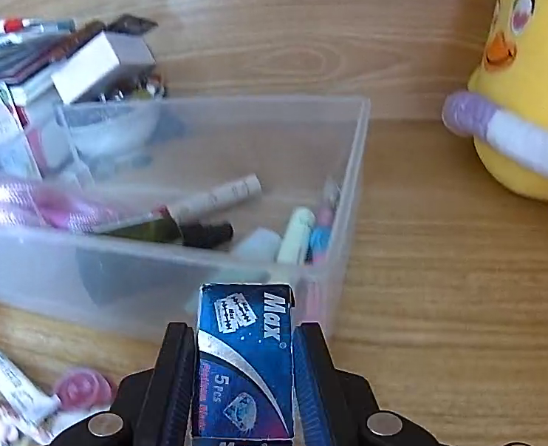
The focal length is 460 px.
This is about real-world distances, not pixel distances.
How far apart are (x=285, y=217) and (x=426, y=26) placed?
0.213 metres

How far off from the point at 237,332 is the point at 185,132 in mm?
239

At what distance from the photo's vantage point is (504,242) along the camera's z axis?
0.874 feet

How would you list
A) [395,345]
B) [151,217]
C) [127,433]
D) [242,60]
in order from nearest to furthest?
[127,433]
[395,345]
[151,217]
[242,60]

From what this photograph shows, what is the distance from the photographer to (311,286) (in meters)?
0.173

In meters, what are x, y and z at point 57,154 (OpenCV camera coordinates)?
(-0.182, -0.058, 0.351)

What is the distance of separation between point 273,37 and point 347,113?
0.493 feet

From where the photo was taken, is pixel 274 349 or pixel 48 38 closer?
pixel 274 349

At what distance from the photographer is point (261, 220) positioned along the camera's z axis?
1.022ft

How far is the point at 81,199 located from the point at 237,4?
0.234m

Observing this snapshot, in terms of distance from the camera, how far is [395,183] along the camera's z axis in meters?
0.333

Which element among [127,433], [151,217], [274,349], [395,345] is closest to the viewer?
[127,433]

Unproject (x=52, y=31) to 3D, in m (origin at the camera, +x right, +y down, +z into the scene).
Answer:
(-0.207, -0.183, 0.369)

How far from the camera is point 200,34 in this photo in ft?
1.315

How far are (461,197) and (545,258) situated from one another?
0.080 meters

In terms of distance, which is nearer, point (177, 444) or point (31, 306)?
point (177, 444)

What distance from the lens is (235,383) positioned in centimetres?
11.1

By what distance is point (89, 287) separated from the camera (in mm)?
218

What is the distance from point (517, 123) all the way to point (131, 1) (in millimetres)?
357

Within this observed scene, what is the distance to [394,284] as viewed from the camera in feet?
0.829

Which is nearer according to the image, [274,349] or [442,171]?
[274,349]

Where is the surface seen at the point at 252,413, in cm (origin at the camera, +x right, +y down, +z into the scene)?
(-0.5, 4.8, 10.8)

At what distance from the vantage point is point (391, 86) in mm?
396
